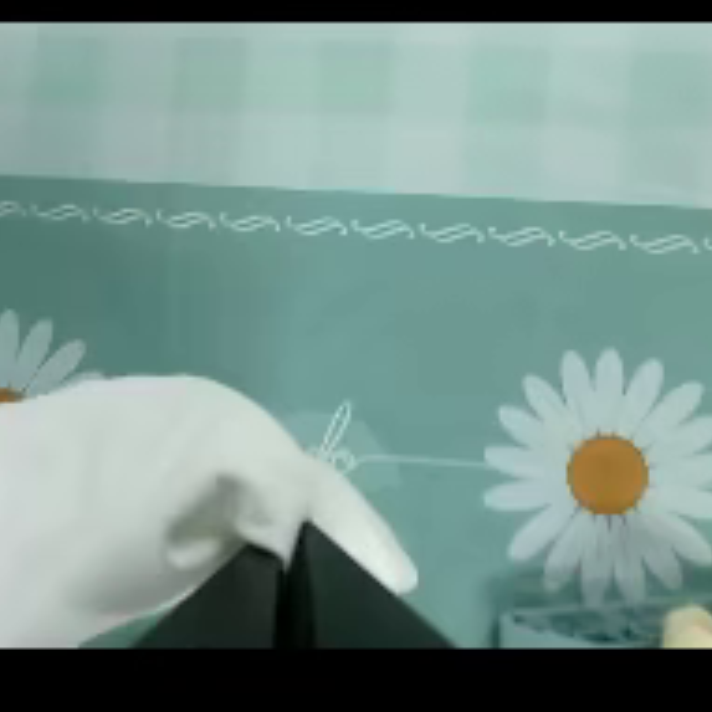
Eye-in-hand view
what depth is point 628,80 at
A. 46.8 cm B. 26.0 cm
A.
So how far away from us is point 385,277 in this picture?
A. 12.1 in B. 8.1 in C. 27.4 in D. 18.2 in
D.
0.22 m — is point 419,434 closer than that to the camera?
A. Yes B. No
B.
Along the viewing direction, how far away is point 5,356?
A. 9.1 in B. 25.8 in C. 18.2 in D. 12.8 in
C.
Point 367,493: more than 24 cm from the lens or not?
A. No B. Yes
B.
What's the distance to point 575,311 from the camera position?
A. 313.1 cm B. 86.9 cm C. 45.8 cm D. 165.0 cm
C.
